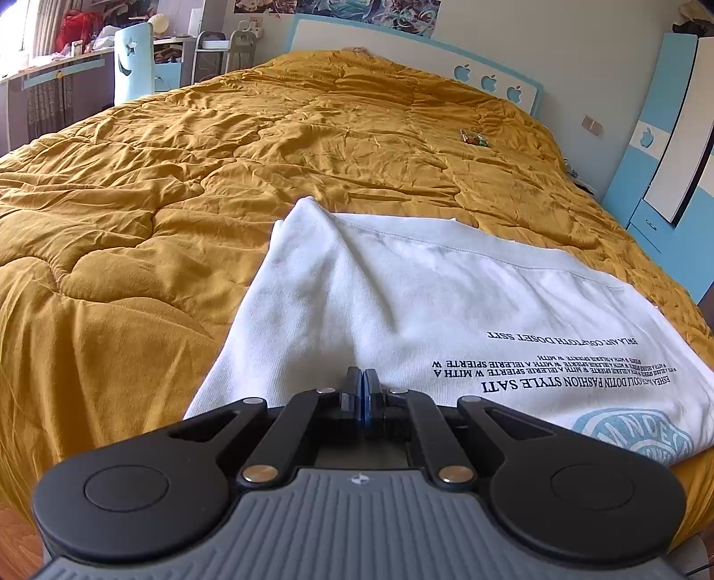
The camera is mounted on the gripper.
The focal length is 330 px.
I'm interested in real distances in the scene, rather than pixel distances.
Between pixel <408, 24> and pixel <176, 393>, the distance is 2.18 m.
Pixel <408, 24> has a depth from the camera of 1.47 m.
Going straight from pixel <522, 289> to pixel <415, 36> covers 1.99 m.
